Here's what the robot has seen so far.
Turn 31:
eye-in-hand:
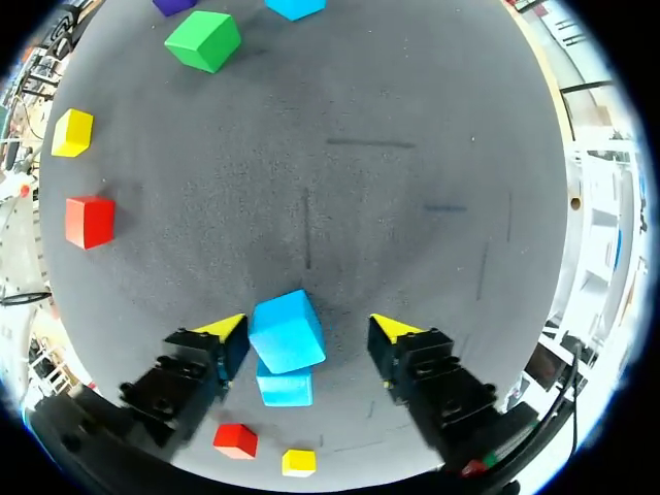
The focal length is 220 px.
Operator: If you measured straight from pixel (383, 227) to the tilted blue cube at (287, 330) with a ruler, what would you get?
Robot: about 2.8 inches
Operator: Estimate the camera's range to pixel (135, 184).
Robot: about 3.9 inches
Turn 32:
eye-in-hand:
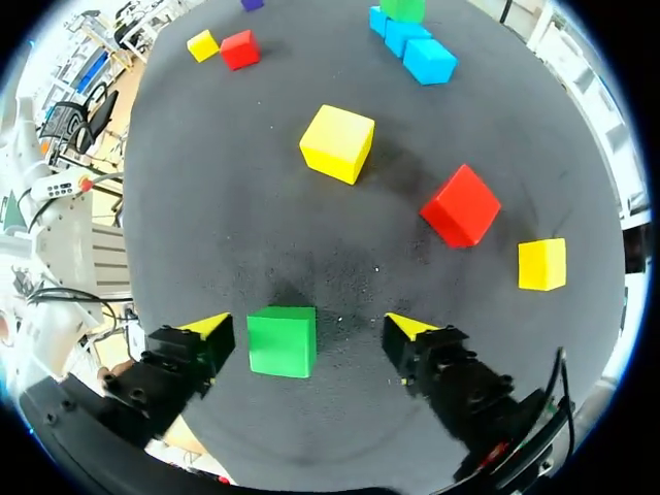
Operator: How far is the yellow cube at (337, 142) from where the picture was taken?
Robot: about 3.8 inches
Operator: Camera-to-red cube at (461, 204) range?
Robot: about 3.3 inches
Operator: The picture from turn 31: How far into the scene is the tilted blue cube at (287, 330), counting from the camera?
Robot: about 3.6 inches
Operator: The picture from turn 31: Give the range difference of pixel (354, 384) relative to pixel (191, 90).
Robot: about 1.7 inches
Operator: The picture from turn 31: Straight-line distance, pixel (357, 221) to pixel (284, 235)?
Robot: about 1.5 inches
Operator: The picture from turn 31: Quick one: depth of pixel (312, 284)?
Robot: about 4.7 inches
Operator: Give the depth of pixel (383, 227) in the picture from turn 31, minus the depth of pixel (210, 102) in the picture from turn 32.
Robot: -1.5 inches
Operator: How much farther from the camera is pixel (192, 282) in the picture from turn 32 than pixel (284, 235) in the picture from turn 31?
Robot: 0.8 inches
